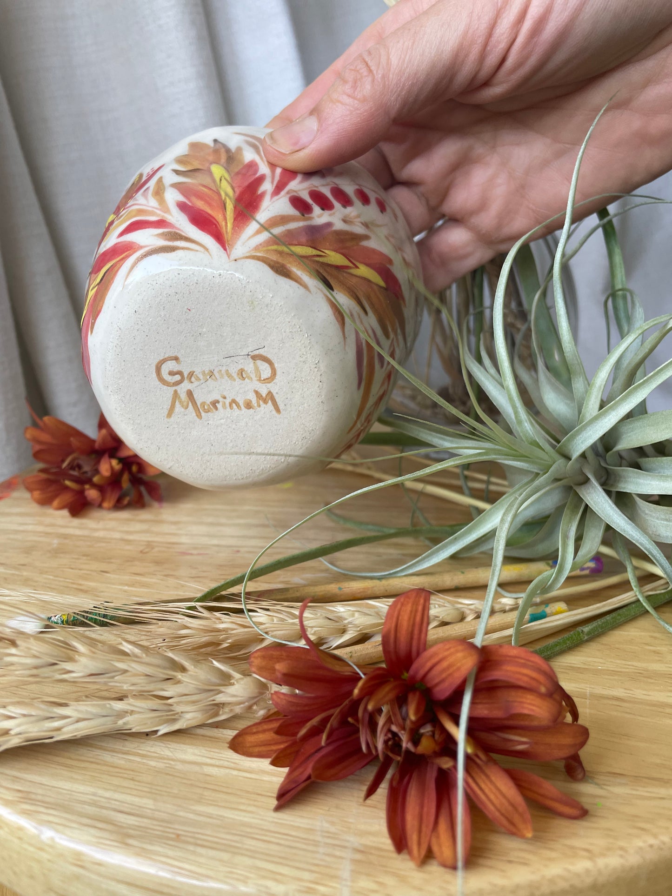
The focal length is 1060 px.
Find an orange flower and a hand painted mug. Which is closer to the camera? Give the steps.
Orange flower: at (420, 729), depth ≈ 22.6 cm
Hand painted mug: at (245, 310), depth ≈ 27.6 cm
Depths: 22.6 < 27.6
Closer: orange flower
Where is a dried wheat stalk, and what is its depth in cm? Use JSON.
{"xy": [285, 627], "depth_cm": 27.1}
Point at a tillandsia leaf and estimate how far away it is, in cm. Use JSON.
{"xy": [558, 286], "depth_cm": 27.2}
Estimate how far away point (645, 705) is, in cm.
26.2
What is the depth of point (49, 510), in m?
0.392
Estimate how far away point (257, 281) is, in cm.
27.4
